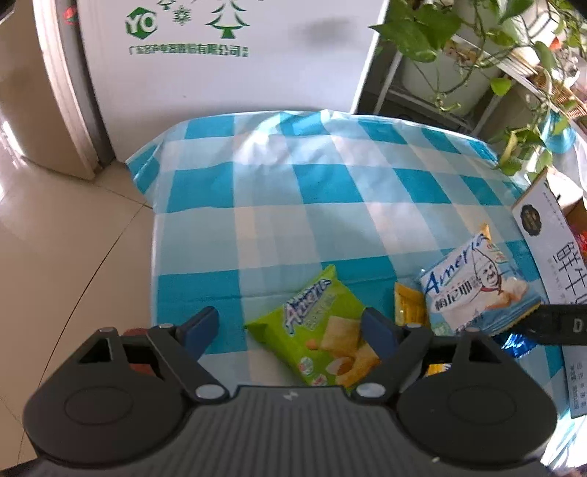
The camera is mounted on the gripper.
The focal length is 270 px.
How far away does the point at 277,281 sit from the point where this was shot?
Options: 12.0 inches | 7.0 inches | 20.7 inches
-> 7.0 inches
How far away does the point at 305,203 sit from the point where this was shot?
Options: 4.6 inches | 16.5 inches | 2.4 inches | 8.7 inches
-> 8.7 inches
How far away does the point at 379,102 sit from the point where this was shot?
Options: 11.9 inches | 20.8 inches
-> 20.8 inches
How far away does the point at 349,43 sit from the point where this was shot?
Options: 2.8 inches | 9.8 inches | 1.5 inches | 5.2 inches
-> 9.8 inches
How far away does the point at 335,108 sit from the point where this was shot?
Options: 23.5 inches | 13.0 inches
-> 13.0 inches
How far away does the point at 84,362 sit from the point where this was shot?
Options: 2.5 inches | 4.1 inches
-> 2.5 inches
